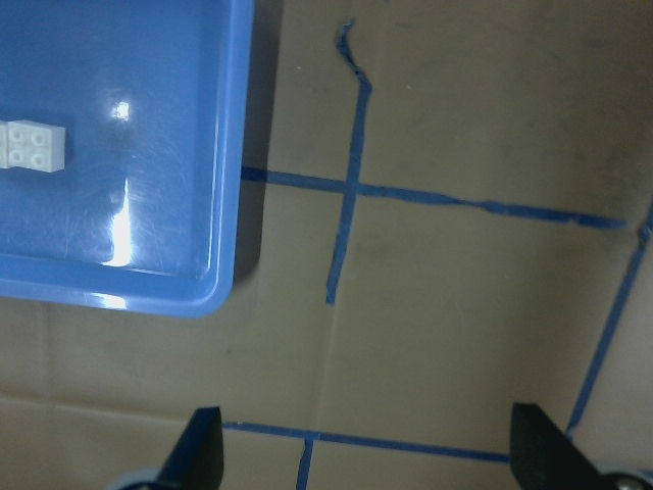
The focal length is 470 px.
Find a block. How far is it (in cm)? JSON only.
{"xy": [37, 145], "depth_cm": 34.7}
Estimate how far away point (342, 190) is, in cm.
37.1
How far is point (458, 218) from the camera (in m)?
0.376
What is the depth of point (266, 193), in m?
0.374
